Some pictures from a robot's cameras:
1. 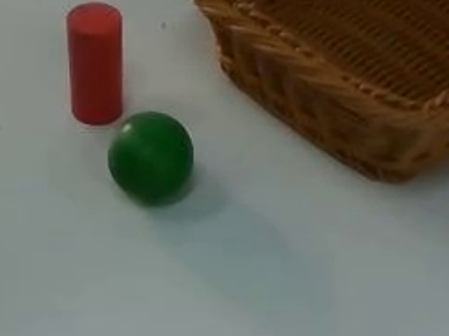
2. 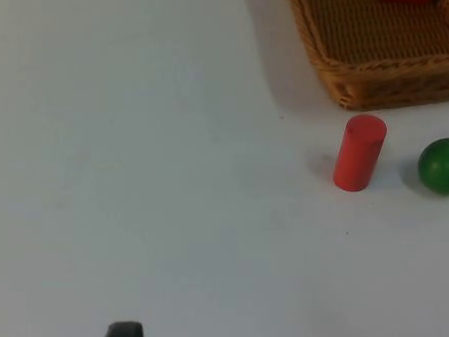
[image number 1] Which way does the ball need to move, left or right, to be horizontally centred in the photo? right
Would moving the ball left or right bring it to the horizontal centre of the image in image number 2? left
